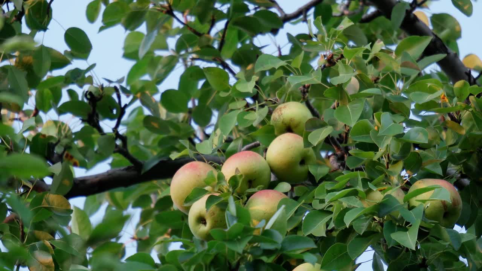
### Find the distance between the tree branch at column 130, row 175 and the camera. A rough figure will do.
Roughly 5 ft.

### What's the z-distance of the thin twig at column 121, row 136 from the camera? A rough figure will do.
Roughly 5 ft.

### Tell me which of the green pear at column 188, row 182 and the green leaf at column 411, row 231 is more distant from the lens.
The green pear.

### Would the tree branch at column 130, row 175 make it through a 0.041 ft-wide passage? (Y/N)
N.

